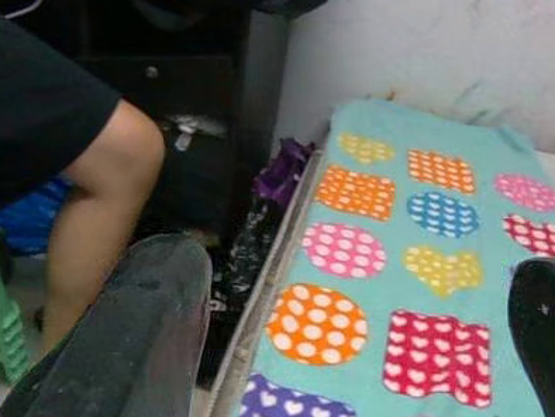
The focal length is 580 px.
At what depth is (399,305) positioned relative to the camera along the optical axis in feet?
2.357

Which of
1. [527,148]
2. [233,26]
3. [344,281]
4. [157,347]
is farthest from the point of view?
[527,148]

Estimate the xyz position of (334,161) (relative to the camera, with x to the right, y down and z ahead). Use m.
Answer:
(0.103, -0.084, 1.024)

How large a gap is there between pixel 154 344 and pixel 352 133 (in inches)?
43.35

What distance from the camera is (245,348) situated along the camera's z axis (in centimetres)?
63.3

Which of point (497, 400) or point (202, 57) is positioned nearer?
point (497, 400)

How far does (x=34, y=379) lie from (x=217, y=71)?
981 mm

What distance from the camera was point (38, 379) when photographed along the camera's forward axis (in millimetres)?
63

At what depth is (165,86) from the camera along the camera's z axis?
1.031 meters

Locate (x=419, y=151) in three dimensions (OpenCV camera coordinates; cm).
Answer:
(28.3, -11.4, 112.6)

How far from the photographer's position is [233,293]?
102.1 centimetres

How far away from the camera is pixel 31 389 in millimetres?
62

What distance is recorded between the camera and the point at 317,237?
82.0cm

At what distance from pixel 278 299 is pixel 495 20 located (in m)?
0.865

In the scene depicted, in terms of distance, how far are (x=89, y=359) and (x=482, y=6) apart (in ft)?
4.284

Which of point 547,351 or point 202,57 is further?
point 202,57

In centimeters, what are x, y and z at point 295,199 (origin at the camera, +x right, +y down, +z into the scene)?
(3.0, -1.5, 96.7)

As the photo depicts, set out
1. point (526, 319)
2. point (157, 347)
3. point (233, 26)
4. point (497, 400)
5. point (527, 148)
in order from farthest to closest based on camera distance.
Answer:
1. point (527, 148)
2. point (233, 26)
3. point (497, 400)
4. point (526, 319)
5. point (157, 347)

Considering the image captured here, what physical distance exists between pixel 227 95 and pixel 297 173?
0.920 feet

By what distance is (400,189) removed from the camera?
3.211ft

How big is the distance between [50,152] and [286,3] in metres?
0.431

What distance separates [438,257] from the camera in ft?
2.696

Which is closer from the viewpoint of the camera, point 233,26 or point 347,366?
point 347,366
